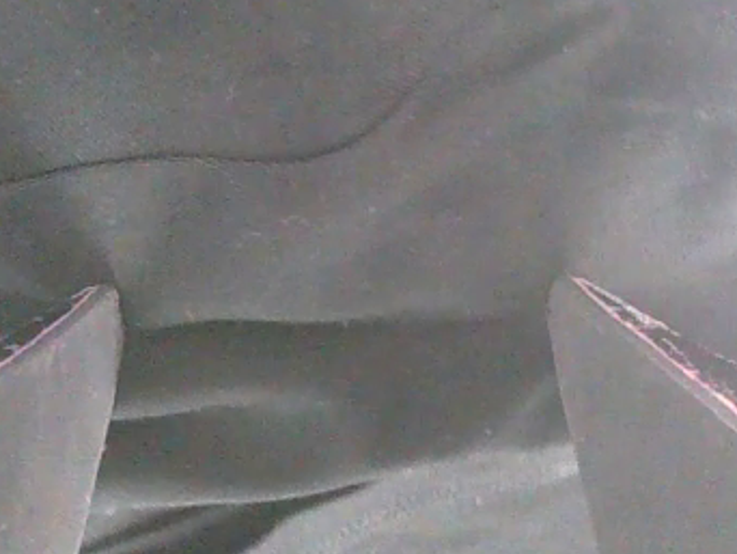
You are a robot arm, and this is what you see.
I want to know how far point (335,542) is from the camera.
around 0.178 metres
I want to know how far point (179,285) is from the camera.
around 0.141 metres
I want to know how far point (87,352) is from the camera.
around 0.128 metres
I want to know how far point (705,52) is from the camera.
around 0.135 metres
